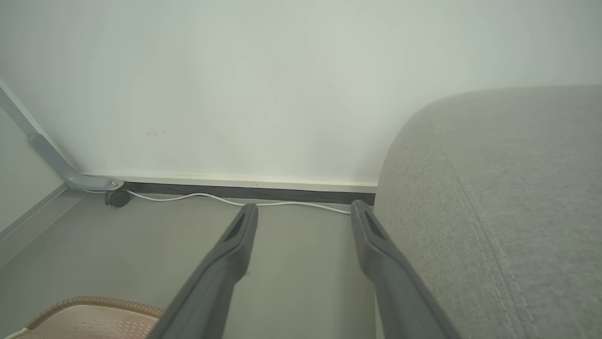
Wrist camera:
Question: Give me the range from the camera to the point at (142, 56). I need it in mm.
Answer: 479 millimeters

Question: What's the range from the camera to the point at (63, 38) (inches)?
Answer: 18.8 inches

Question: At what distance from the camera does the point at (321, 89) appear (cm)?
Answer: 46.1 centimeters

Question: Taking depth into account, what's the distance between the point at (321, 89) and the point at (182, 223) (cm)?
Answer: 52.1 centimeters

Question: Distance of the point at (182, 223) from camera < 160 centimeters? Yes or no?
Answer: yes

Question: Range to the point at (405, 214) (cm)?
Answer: 22.1 centimeters

